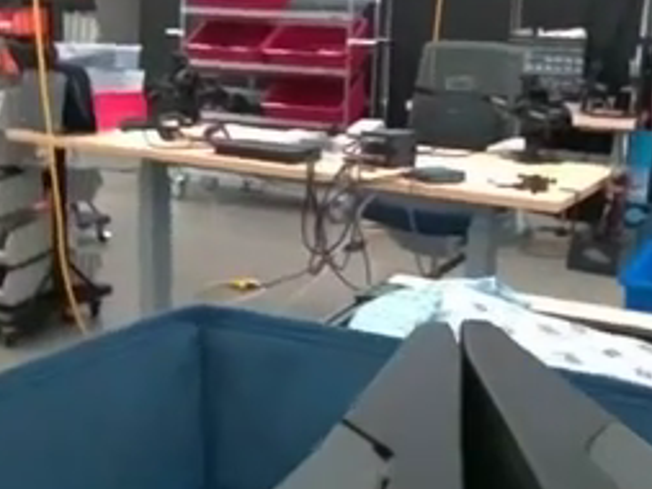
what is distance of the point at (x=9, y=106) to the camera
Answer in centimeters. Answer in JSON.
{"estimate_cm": 277.4}
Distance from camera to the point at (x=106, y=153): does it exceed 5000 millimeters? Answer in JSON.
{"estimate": false}
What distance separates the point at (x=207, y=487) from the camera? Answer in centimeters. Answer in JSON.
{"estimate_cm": 44.5}
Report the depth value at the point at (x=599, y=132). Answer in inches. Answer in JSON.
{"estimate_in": 127.3}
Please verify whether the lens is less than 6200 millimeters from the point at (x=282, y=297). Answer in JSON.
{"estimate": true}
